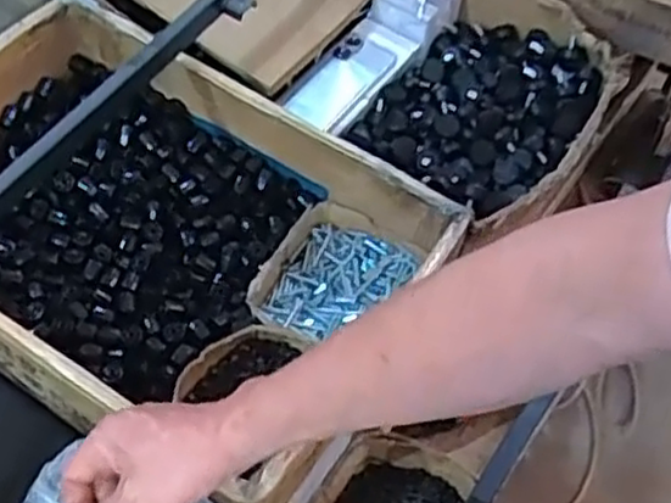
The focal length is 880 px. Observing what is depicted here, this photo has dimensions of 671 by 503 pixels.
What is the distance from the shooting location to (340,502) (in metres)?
0.839

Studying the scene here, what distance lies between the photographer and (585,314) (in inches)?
17.93

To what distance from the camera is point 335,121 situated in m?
1.043

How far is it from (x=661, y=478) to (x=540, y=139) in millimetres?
879

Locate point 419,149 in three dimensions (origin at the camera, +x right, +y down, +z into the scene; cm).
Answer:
(9.5, -11.6, 100.2)

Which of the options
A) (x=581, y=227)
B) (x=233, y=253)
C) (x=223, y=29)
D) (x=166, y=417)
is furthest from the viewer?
(x=223, y=29)

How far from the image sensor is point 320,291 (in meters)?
0.914

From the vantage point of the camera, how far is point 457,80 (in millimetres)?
1050

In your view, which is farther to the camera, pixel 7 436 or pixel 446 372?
pixel 7 436

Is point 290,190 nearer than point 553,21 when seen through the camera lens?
Yes

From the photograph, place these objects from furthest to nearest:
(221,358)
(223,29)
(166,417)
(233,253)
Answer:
(223,29) → (233,253) → (221,358) → (166,417)

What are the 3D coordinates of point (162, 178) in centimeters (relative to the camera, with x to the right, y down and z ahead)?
(-19.2, -8.1, 96.1)

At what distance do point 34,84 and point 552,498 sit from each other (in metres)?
1.077

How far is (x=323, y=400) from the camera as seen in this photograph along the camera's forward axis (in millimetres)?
540

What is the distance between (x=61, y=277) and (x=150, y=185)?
0.137m

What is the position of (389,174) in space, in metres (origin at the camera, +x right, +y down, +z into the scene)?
(0.051, -0.074, 0.852)

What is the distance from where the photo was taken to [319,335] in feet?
2.858

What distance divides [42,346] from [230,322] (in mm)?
211

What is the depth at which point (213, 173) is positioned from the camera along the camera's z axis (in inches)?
38.11

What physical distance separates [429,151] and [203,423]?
20.28 inches

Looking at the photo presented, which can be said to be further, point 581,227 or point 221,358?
point 221,358

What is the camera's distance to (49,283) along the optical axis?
35.58 inches

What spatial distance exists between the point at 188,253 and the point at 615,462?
966 millimetres
